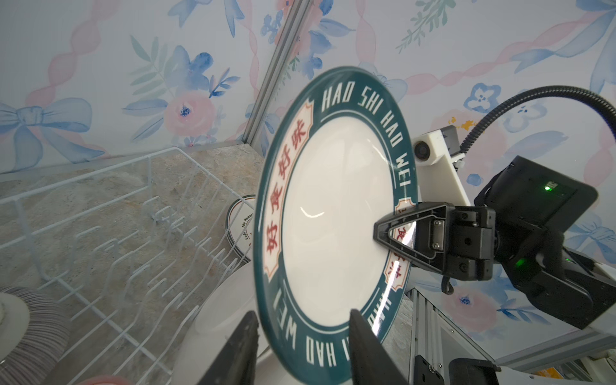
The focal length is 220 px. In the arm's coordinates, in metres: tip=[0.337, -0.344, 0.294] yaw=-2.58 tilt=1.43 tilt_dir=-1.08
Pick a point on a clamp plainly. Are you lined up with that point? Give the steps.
Clamp plainly: pixel (377, 230)
Where the gripper would land if lowered vertically: (287, 336)
Gap right in the image ≈ 0.081 m
Gap up in the image ≈ 0.098 m
Image right, in the arm's axes = (cos(yaw), sin(yaw)) = (cos(-2.58), sin(-2.58)) = (-0.846, -0.533)
Image up, in the arm's axes = (-sin(yaw), cos(yaw)) = (0.533, -0.846)
Move = gap right × image right + gap up × image up = 0.081 × (-0.846, -0.533) + 0.098 × (0.533, -0.846) = (-0.016, -0.126) m
Target = tip + move = (0.337, -0.344) + (-0.016, -0.126) = (0.321, -0.470) m
Length of the move = √((-0.016)² + (-0.126)²) = 0.127 m
Lined up (within 0.02 m)? 0.127 ≥ 0.02, so no
